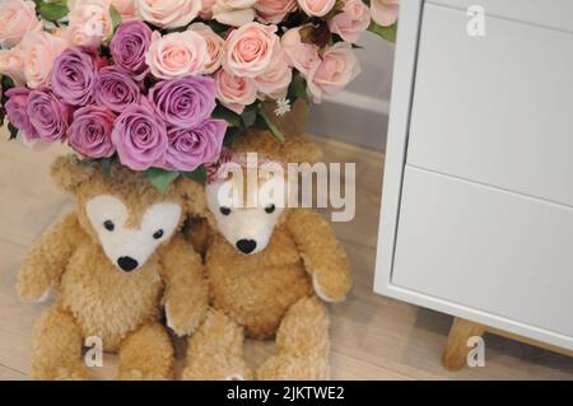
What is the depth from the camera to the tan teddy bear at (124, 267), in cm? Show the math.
Edges: (74, 155), (74, 379)
True span across the view ≈ 30.9 cm
Span in the image = 379 - 155 = 224 px
Focal length ≈ 850 px
Distance from the camera = focal length · true span / span in the image = 850 · 30.9 / 224 = 117.3 cm
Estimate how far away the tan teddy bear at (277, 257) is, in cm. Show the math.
Edges: (271, 133), (260, 379)
True span across the view ≈ 34.5 cm
Span in the image = √((271 - 260)² + (379 - 133)²) = 246 px
Distance from the camera = focal length · true span / span in the image = 850 · 34.5 / 246 = 119.2 cm
